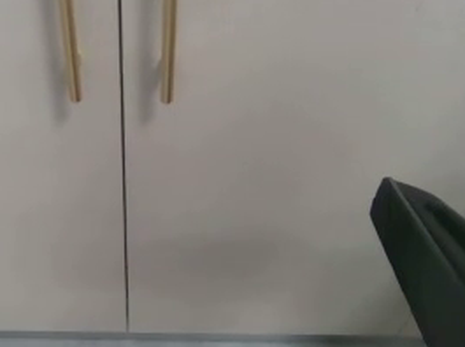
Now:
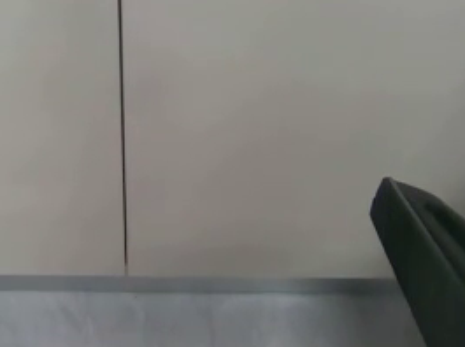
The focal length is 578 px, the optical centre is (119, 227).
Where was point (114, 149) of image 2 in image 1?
[118, 238]
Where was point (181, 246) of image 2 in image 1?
[176, 308]
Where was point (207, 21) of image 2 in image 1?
[196, 149]
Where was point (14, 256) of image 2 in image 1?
[30, 316]
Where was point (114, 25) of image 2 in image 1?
[119, 151]
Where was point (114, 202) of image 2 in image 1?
[118, 276]
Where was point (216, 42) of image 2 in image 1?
[203, 163]
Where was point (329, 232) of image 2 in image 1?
[304, 298]
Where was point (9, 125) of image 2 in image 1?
[29, 220]
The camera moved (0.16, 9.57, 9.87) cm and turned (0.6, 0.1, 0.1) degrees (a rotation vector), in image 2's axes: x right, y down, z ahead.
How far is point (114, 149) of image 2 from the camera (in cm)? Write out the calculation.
Same point in image 1: (118, 238)
Lens distortion: small
Corrected for the turn = (118, 238) rotated by (-0.6, -0.1, -0.1) degrees = (117, 244)
Disparity in y = 244 - 149 = 95 px
Pixels from centre = 244 - 227 = 17 px
Depth = (focal length * move down - pixels from centre * move ahead) / disparity = (578 * 9.57 - 17 * 9.87) / 95 = (5531.46 - 167.79) / 95 = 5363.67 / 95 = 56.5 cm
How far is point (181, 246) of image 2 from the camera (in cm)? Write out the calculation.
Same point in image 1: (176, 308)
Lens distortion: small
Corrected for the turn = (176, 308) rotated by (-0.6, -0.1, -0.1) degrees = (175, 314)
Disparity in y = 314 - 246 = 68 px
Pixels from centre = 314 - 227 = 87 px
Depth = (focal length * move down - pixels from centre * move ahead) / disparity = (578 * 9.57 - 87 * 9.87) / 68 = (5531.46 - 858.69) / 68 = 4672.77 / 68 = 68.7 cm
